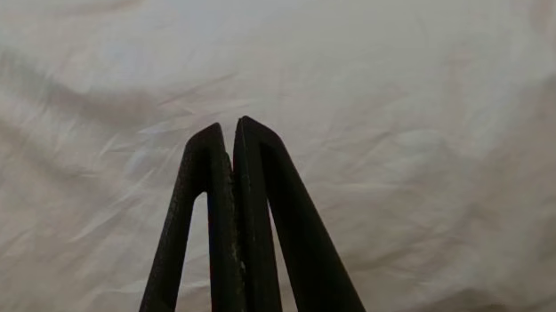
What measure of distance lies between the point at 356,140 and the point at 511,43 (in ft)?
0.357

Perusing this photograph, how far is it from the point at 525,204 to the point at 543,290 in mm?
64

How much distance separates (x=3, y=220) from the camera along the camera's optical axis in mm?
334

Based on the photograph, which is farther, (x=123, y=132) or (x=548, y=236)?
(x=548, y=236)

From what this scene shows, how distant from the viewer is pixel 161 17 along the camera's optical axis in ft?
1.209

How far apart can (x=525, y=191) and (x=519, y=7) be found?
0.113 meters

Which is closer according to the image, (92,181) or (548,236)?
(92,181)

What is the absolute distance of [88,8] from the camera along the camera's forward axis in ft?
1.207

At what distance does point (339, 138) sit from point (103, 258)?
16.1 centimetres

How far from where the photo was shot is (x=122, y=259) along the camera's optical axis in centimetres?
35.3

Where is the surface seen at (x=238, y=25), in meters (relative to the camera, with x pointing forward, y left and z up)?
(0.366, 0.025, 0.081)

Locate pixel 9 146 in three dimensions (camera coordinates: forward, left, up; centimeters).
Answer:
(33.5, 16.3, 0.6)

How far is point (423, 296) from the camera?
376mm

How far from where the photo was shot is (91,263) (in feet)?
1.149

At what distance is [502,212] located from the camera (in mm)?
365

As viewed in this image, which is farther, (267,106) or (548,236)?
(548,236)

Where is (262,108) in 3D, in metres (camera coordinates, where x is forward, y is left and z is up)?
(0.345, 0.010, 0.027)

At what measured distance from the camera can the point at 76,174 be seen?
1.131 feet

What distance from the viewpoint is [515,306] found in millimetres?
392

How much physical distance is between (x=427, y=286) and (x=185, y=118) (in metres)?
0.179
